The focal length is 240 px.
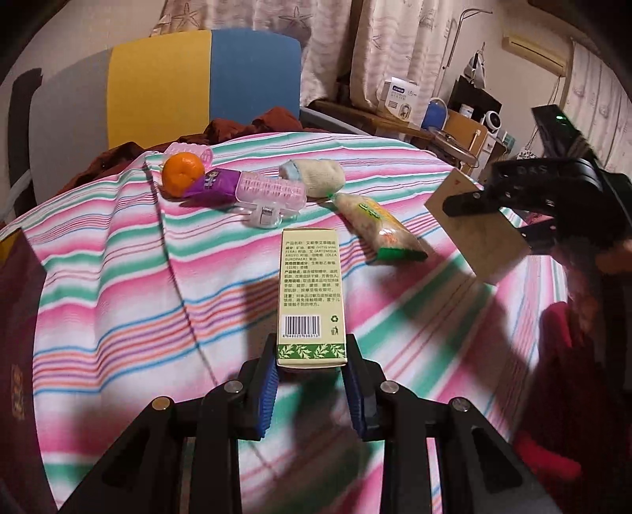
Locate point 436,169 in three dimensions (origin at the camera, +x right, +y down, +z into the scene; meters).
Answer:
(0.320, -0.272, 0.513)

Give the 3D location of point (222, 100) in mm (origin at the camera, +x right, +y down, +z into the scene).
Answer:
(-307, -616, 648)

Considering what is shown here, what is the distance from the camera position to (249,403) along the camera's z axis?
69mm

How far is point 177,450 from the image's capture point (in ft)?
0.166

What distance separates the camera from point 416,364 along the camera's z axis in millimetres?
134

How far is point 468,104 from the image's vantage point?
57.05 inches

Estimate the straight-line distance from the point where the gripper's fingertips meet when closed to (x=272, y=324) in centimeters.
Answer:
2.4

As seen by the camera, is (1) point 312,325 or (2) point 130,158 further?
(2) point 130,158

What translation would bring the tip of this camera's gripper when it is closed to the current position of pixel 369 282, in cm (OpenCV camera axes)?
(4.5, -3.0, 5.1)

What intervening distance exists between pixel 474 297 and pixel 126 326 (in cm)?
27.8

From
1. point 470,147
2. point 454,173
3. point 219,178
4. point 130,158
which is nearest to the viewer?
point 454,173

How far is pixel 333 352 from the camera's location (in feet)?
0.315

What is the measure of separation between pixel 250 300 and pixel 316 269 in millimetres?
59

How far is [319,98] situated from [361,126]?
13.69 inches

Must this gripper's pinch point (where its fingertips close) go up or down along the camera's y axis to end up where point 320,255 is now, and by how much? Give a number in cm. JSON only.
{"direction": "up", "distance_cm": 4.4}

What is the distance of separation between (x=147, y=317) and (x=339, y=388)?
4.71 inches

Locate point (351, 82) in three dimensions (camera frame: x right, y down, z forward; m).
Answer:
(0.192, -0.900, 0.852)

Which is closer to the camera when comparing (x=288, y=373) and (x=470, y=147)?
(x=288, y=373)

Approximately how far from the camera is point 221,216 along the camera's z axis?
20.8 cm

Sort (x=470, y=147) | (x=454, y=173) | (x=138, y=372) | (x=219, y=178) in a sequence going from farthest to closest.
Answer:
(x=470, y=147) > (x=219, y=178) > (x=454, y=173) > (x=138, y=372)

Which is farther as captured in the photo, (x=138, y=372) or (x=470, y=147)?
(x=470, y=147)

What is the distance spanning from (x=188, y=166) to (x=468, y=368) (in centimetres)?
29.6

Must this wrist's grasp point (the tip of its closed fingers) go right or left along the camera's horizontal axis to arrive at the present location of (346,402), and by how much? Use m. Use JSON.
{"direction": "right", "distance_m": 0.019}

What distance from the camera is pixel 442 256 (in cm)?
23.2

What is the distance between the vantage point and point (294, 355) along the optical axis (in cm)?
9.6

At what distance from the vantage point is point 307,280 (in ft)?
0.356

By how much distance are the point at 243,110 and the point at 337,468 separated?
38.12 inches
